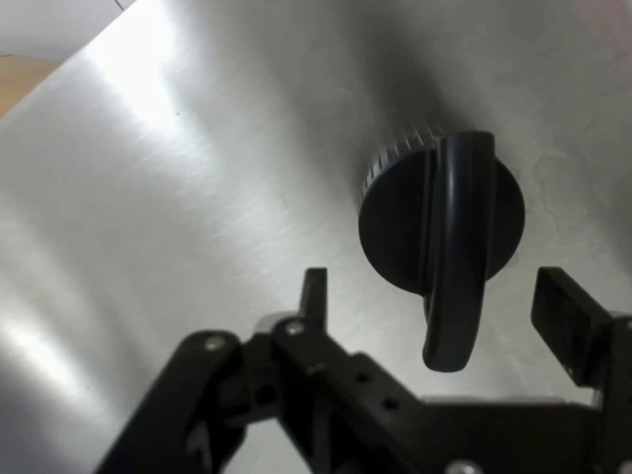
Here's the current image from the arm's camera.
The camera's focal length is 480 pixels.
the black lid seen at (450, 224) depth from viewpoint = 6.4 inches
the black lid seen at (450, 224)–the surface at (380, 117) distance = 2.6 inches
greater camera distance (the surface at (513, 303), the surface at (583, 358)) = The surface at (513, 303)
